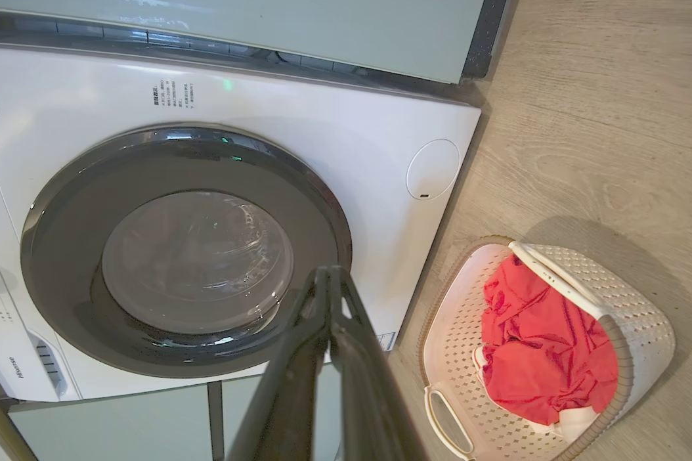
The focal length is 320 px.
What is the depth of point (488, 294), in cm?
46.4
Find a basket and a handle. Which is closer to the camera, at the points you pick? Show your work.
Basket: pixel (498, 432), depth: about 45.0 cm
Handle: pixel (556, 276), depth: about 32.0 cm
Depths: 32.0 < 45.0
Closer to the camera: handle
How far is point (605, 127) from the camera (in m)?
0.401
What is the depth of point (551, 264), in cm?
33.2
